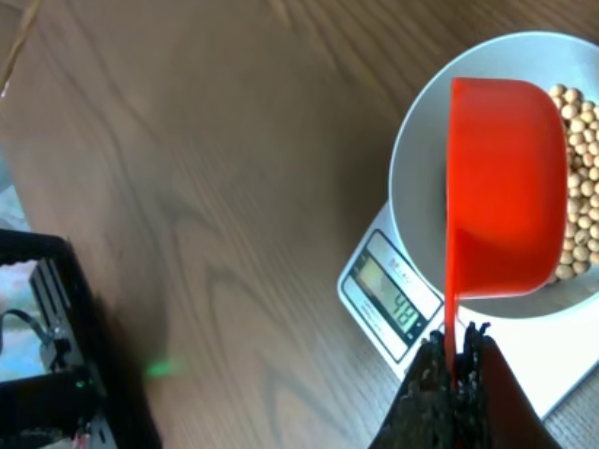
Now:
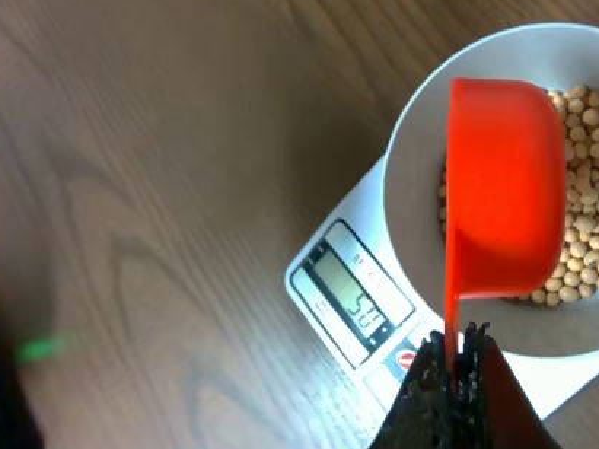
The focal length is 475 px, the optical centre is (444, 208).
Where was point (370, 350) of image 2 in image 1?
[409, 344]
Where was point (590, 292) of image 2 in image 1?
[584, 268]
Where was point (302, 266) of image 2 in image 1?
[350, 274]
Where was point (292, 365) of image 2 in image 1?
[348, 365]
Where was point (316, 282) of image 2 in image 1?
[362, 287]
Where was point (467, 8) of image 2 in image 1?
[474, 37]
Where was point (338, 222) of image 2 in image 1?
[376, 232]
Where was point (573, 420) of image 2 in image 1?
[594, 399]
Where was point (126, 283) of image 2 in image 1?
[218, 305]
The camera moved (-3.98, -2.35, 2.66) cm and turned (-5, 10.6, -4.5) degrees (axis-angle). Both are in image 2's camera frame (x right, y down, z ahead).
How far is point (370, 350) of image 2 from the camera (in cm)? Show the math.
Match in image 1: (409, 344)
Lens distortion: small
Without the rotation = (409, 344) rotated by (5, -10.6, 4.5) degrees = (311, 297)
Shift in x = 311 - 370 = -59 px
Pixels from centre = 311 - 444 = -133 px
Depth = (focal length * move right - pixels from centre * move ahead) / shift = (475 * (-3.98) - (-133) * 2.66) / (-59) = (-1890.5 - (-353.78)) / (-59) = -1536.72 / (-59) = 26.0 cm
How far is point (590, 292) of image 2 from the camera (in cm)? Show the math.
Match in image 1: (584, 268)
Lens distortion: small
Without the rotation = (584, 268) rotated by (5, -10.6, 4.5) degrees = (489, 232)
Shift in x = 489 - 590 = -101 px
Pixels from centre = 489 - 444 = 45 px
Depth = (focal length * move right - pixels from centre * move ahead) / shift = (475 * (-3.98) - 45 * 2.66) / (-101) = (-1890.5 - 119.7) / (-101) = -2010.2 / (-101) = 19.9 cm
